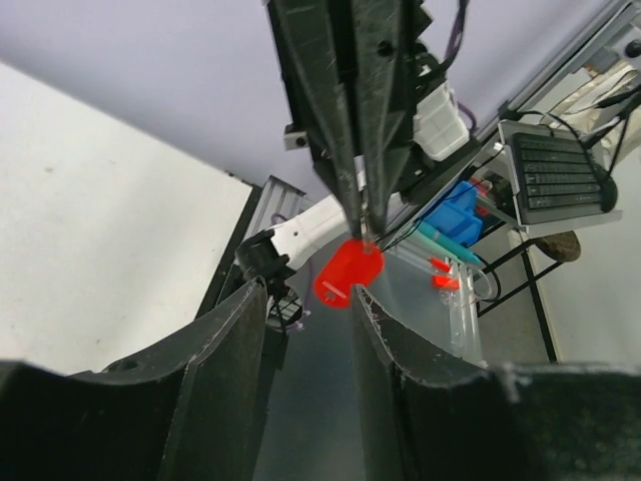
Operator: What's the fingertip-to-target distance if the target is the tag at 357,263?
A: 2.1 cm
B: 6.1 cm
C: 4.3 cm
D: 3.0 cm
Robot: C
